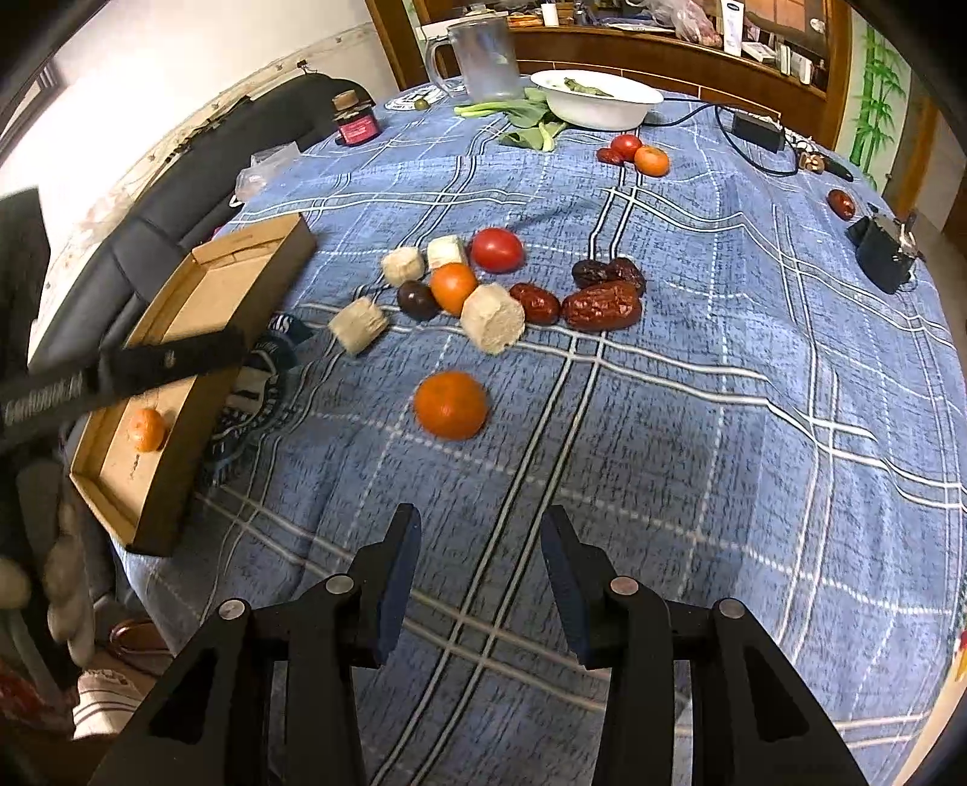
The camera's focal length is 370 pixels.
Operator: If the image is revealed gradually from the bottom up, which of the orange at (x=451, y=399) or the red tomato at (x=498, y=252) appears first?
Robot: The orange
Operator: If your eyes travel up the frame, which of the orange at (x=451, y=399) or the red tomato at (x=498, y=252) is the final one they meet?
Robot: The red tomato
